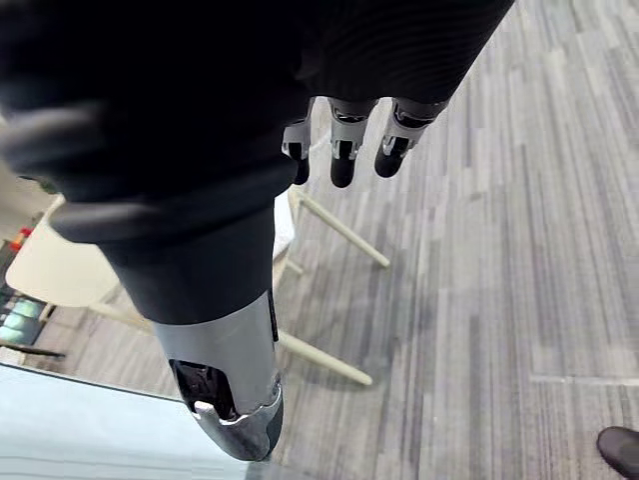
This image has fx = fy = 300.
Query: Range to pixel [337, 178]? Reply in plain English.
Result: About 19.6cm.
Query: Pixel [623, 160] to pixel [592, 324], how far? Reply in plain English.
Result: I get 38.7cm.
Query: Can you tell how far pixel [548, 153] is from the camera? Reply in plain English.
Result: Estimated at 78.2cm.
Query: From where this photo was taken, how far away is pixel [623, 160]? Reply in plain English.
Result: Maybe 65.0cm.
Query: Which one's further back, pixel [249, 374] or pixel [592, 324]? Reply in plain English.
Result: I think pixel [592, 324].
Query: Looking at this photo, what's the depth of pixel [599, 186]? Reply in plain English.
Result: The depth is 65.9cm.
